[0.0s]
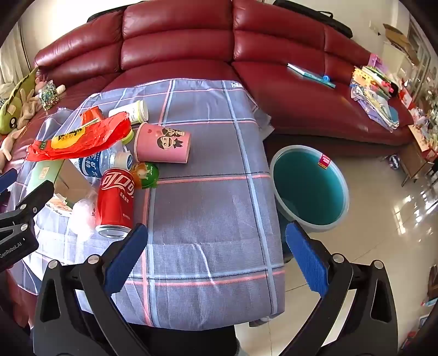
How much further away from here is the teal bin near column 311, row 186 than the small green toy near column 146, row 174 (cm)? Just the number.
22.1
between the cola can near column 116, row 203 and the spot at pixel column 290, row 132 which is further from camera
spot at pixel column 290, row 132
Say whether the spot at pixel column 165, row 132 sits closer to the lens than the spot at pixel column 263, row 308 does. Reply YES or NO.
NO
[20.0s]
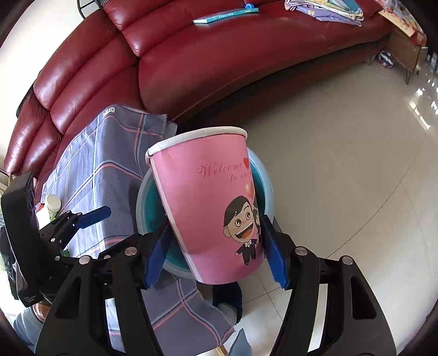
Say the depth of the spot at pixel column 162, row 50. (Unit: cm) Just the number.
56.4
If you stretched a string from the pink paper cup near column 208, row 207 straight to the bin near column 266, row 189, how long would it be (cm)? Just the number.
15.7
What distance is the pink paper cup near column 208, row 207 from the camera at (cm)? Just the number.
8.0
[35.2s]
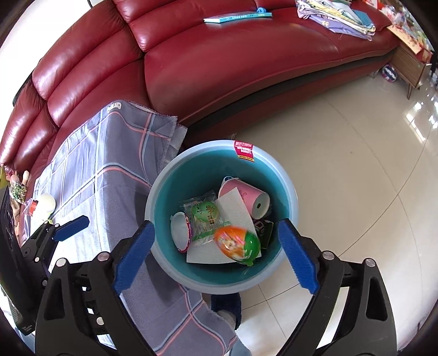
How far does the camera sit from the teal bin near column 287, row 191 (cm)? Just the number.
21.5
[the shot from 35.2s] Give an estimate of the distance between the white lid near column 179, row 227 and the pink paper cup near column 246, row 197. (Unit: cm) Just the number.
12.9
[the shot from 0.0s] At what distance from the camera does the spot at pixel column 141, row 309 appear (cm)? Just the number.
15.6
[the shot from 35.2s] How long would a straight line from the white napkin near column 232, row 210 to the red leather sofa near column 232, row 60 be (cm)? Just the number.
41.4
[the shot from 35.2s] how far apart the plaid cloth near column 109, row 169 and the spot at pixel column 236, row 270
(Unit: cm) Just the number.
28.1
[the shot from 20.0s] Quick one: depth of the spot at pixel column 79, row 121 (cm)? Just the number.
63.2
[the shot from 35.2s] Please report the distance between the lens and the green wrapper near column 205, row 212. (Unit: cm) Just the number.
30.2
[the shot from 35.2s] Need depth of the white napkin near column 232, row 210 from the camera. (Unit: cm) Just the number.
30.1
